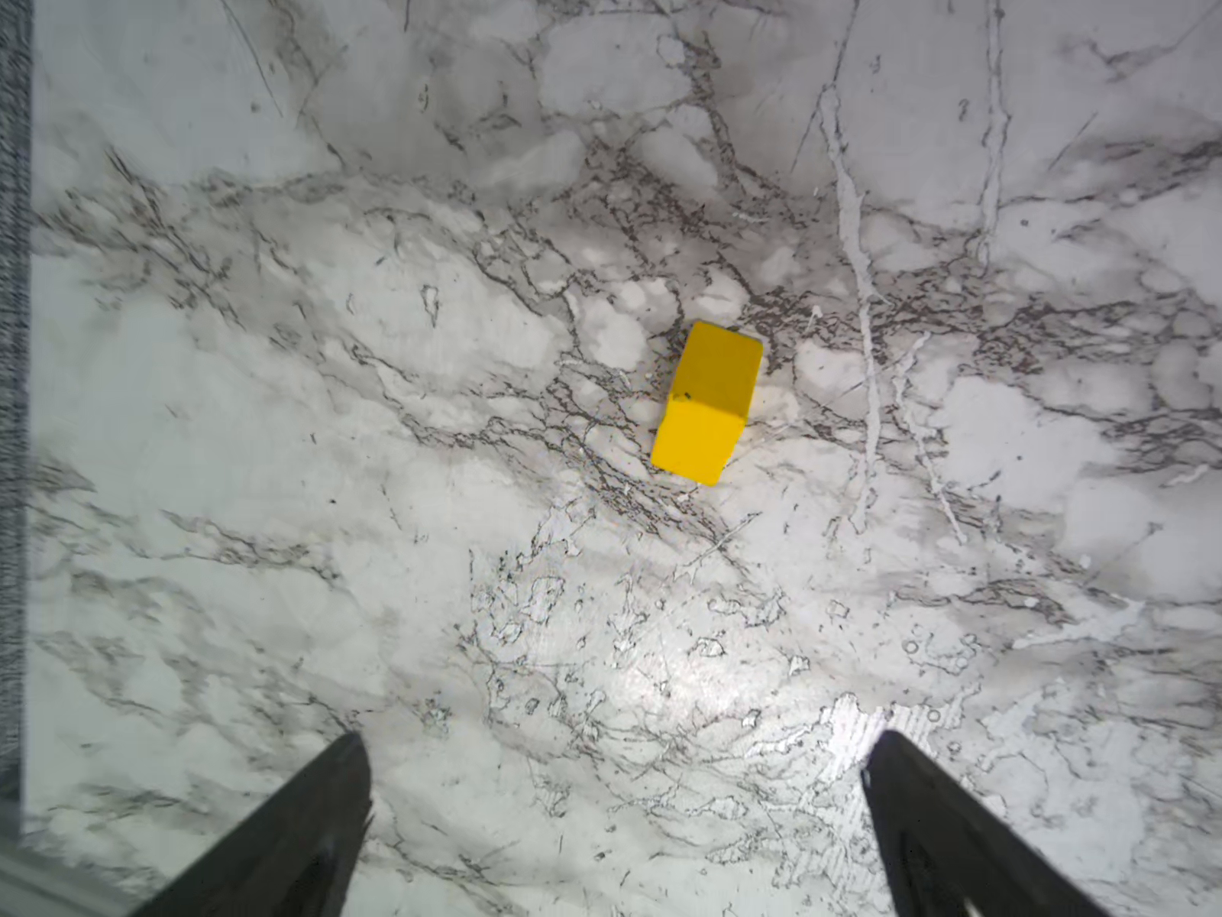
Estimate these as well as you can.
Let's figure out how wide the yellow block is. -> I'd put it at 1.1 inches.
